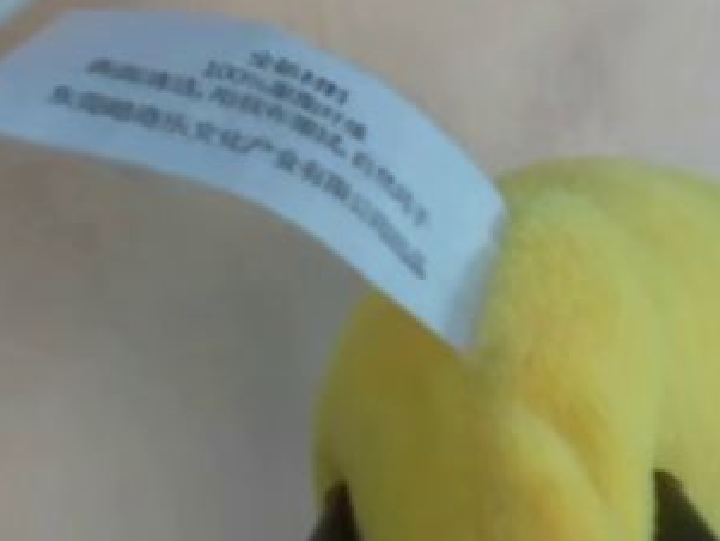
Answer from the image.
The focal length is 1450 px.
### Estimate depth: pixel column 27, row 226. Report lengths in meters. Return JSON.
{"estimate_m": 0.374}

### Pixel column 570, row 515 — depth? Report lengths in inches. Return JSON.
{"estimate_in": 3.7}

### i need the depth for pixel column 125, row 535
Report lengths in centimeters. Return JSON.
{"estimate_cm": 38.5}

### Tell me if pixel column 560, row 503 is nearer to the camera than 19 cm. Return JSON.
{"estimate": true}

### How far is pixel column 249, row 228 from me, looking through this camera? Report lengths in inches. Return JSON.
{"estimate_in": 16.3}

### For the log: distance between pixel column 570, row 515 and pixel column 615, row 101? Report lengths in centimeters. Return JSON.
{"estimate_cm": 43.1}

